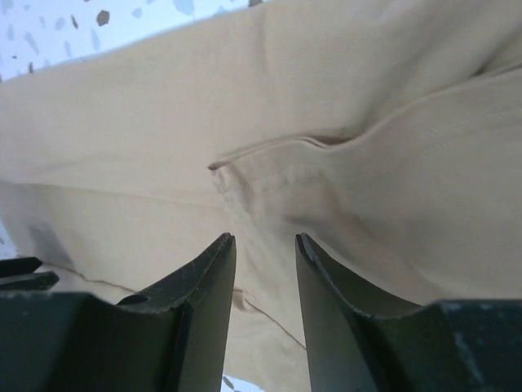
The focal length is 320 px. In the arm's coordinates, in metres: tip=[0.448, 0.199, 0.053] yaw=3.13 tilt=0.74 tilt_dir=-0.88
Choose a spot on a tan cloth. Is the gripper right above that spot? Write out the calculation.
Tan cloth: pixel (354, 126)
Where the gripper would land: (287, 222)
Offset right in the image ≈ 0.028 m
Offset up in the image ≈ 0.049 m
Image right, in the arm's axes = (cos(yaw), sin(yaw)) = (cos(3.13), sin(3.13)) = (-1.000, 0.012)
Image up, in the arm's axes = (-sin(yaw), cos(yaw)) = (-0.012, -1.000)
Move = offset right × image right + offset up × image up = 0.028 × (-1.000, 0.012) + 0.049 × (-0.012, -1.000) = (-0.029, -0.049) m
Target = tip + move = (0.448, 0.199) + (-0.029, -0.049) = (0.419, 0.150) m
Distance to move = √((-0.029)² + (-0.049)²) = 0.057 m
Lined up (within 0.02 m)? 0.057 ≥ 0.02, so no
